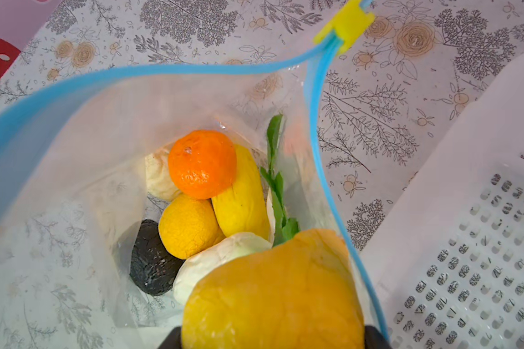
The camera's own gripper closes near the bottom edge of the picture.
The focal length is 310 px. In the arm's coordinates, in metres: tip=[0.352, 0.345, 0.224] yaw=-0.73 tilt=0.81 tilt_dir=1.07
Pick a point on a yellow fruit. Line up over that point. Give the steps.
Yellow fruit: pixel (271, 319)
Spot straight below the gripper: (271, 345)
Gap right in the picture ≈ 0.004 m
Gap up in the picture ≈ 0.009 m
Picture right, in the arm's axes = (cos(yaw), sin(yaw)) = (cos(-0.73), sin(-0.73)) = (0.745, -0.667)
Picture up, in the arm's axes = (-sin(yaw), cos(yaw)) = (0.667, 0.745)
Move = gap right × picture right + gap up × picture up = 0.004 × (0.745, -0.667) + 0.009 × (0.667, 0.745) = (0.009, 0.004) m
New position = tip + move = (0.352, 0.345) + (0.009, 0.004) = (0.361, 0.349) m
Length of the move = √(0.009² + 0.004²) = 0.010 m
Lined up before the move (within 0.02 m)? 0.010 < 0.02, so yes
